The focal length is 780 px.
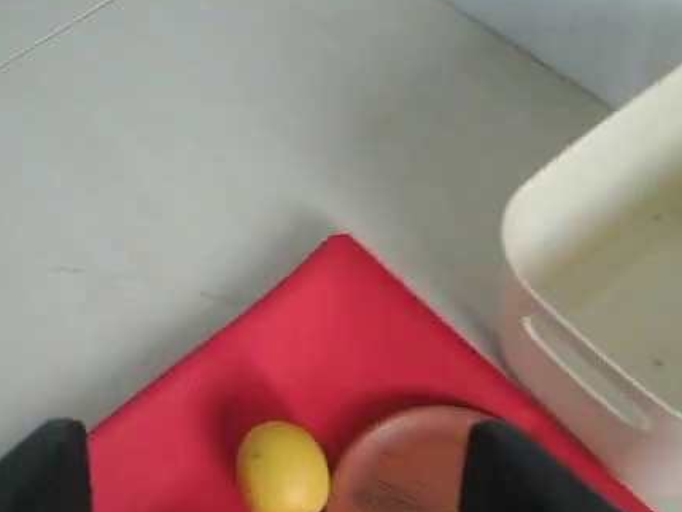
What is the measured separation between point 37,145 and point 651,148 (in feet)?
1.67

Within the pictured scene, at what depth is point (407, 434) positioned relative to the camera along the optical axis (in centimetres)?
51.9

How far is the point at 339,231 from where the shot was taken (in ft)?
2.05

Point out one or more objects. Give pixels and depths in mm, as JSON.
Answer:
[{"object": "lemon", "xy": [280, 471], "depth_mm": 471}]

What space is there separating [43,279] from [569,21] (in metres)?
0.47

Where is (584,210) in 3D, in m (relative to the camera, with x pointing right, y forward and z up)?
(0.157, 0.528, 0.029)

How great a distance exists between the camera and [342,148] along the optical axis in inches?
26.42

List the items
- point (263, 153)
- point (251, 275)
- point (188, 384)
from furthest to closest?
point (263, 153), point (251, 275), point (188, 384)

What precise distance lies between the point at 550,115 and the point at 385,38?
0.17 m

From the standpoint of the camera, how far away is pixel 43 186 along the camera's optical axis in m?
0.68

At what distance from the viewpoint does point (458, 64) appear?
0.71m

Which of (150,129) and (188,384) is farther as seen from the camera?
(150,129)

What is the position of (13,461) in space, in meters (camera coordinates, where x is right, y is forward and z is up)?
(-0.042, 0.097, -0.026)

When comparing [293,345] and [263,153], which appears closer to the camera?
[293,345]

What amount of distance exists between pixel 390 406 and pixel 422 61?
0.34 meters

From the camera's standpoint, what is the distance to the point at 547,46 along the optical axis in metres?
0.68

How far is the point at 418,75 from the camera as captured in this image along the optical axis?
708mm

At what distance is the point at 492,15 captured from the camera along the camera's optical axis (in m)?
0.71
